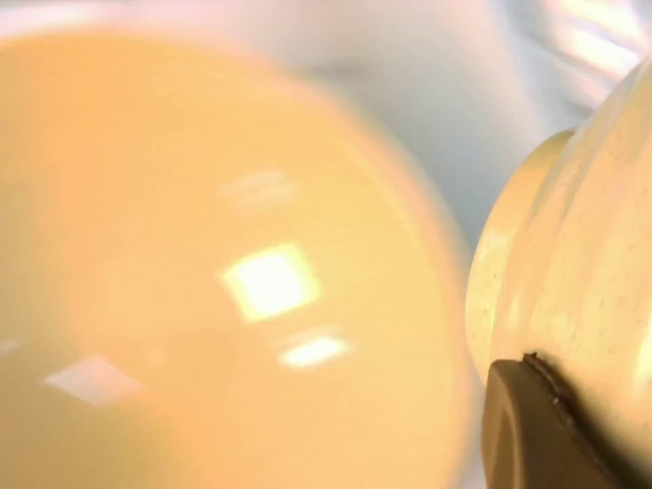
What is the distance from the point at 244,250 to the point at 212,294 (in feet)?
0.082

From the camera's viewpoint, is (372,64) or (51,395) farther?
(372,64)

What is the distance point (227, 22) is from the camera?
1.361 ft

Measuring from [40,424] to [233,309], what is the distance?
0.090 metres

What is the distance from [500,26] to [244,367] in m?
0.268

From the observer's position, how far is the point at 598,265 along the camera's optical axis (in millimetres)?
95

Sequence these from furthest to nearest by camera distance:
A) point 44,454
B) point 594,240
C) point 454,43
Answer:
1. point 454,43
2. point 44,454
3. point 594,240

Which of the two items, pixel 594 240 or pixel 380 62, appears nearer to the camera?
pixel 594 240

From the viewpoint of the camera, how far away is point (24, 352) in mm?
241

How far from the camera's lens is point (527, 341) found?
0.115 m

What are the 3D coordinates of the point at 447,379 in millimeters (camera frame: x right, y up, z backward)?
(50, -55, -251)

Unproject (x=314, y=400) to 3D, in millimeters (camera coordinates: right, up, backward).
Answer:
(-5, -69, -269)

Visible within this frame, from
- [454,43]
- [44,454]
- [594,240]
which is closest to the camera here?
[594,240]

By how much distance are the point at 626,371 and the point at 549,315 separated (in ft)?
0.076

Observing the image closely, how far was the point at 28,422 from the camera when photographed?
23.0cm

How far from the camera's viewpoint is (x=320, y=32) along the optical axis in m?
0.427

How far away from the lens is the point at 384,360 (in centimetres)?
26.4

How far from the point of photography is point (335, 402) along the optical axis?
0.266 metres

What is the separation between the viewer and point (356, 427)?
25.9cm

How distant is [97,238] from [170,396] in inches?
2.97

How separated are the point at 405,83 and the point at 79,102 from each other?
0.248 meters

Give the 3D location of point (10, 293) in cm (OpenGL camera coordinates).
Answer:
(-12.3, -1.9, -23.9)

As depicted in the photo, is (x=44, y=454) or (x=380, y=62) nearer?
(x=44, y=454)
